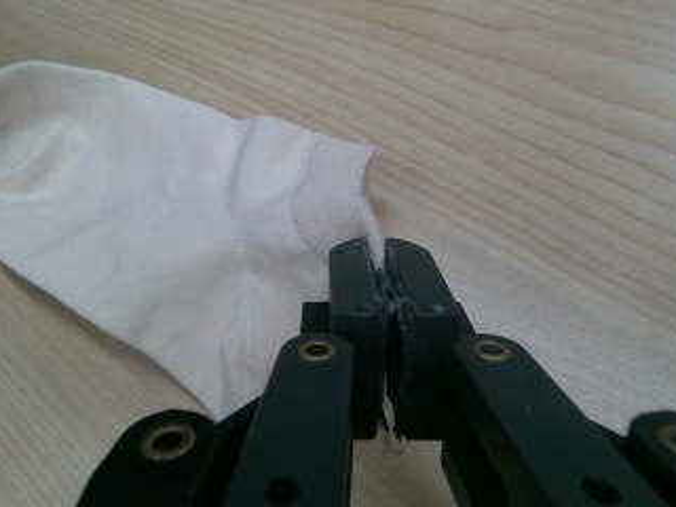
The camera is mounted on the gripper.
Seen from the camera, the spot at pixel x=603, y=250 lies at a depth of 13 centimetres.
The camera is separated from the spot at pixel x=210, y=235 by 14 centimetres.
The range from the camera to the spot at pixel x=174, y=383 is 13 centimetres.
Between the spot at pixel x=336, y=336 and the spot at pixel x=453, y=218, the more distant from the lens is the spot at pixel x=453, y=218.
